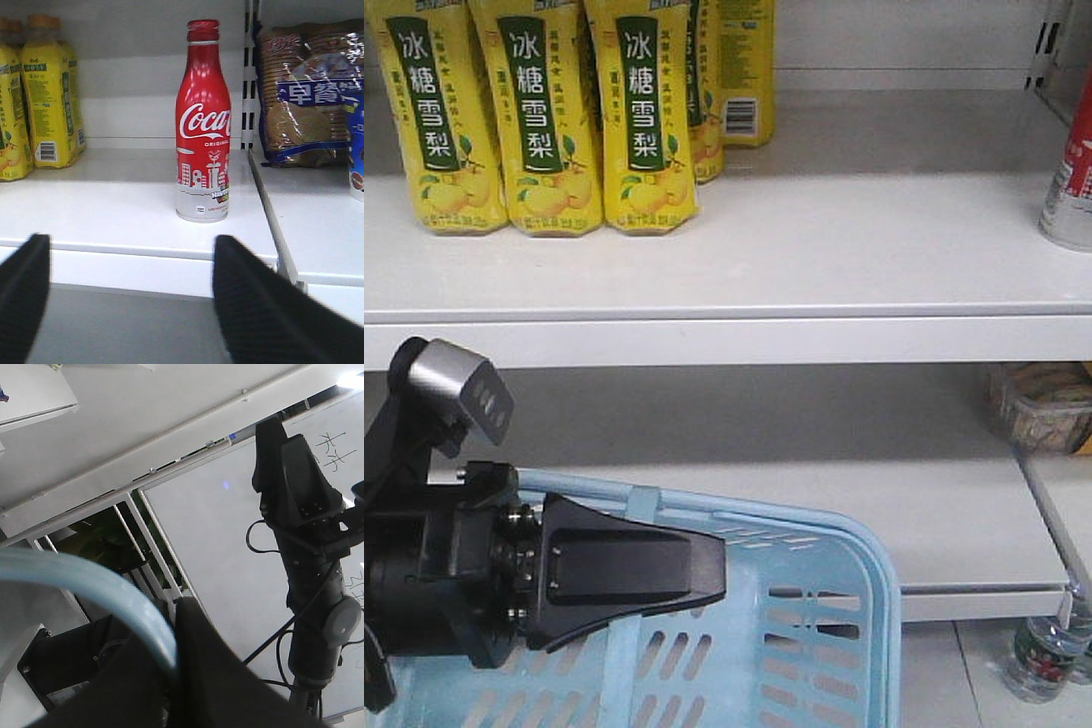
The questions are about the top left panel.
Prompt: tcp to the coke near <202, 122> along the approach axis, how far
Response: 23.9 cm

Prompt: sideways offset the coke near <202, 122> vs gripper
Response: 6.4 cm right

